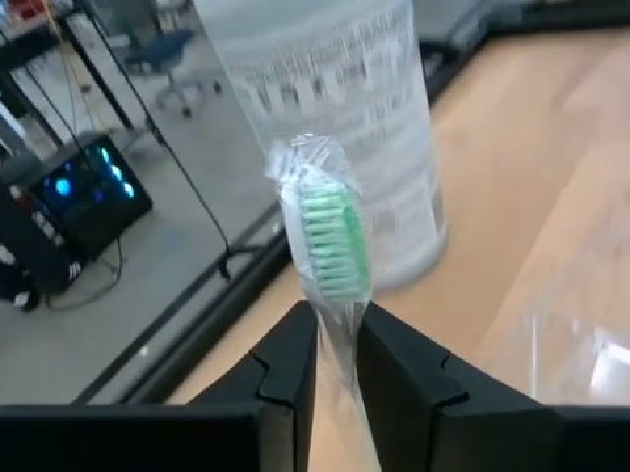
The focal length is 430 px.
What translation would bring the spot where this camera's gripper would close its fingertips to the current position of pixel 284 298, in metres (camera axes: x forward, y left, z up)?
(0.213, 0.028, -0.027)

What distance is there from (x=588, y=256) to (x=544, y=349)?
2.94 inches

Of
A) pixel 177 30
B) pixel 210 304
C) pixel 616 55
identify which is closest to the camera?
pixel 210 304

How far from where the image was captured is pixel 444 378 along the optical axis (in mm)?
66

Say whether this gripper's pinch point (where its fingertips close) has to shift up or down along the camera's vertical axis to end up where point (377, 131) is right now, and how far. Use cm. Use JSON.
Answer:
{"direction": "up", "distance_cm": 7.4}

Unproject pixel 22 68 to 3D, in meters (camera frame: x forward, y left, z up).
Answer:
(2.576, 1.849, 1.060)

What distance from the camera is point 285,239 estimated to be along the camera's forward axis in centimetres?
34.6

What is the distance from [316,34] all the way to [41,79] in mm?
3218

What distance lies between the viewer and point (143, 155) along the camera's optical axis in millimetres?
3027

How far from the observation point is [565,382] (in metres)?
0.22

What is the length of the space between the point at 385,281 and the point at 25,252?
7.106ft

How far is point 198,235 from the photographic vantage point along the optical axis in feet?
6.70

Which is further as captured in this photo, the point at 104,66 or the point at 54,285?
the point at 104,66

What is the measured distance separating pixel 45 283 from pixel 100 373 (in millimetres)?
758

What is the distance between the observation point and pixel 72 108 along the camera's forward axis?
2863mm

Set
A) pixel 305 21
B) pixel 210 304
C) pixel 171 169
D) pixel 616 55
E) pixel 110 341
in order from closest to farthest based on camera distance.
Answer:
1. pixel 305 21
2. pixel 210 304
3. pixel 616 55
4. pixel 110 341
5. pixel 171 169

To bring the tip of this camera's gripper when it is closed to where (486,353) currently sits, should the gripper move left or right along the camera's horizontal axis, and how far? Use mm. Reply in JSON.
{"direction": "right", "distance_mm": 92}

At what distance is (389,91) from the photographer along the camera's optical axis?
214mm

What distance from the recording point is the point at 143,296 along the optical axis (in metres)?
1.81

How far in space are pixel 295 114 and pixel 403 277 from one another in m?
0.14

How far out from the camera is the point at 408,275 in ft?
0.95

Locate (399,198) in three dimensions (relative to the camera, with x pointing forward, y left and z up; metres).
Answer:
(0.252, -0.049, 0.022)

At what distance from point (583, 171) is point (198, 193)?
2.20 meters

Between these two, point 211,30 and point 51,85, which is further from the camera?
point 51,85

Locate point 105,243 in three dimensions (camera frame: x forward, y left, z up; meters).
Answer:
(2.206, 1.120, -0.039)

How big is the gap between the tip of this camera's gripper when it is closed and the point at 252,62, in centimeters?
14.0

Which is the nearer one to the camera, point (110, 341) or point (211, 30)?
point (211, 30)
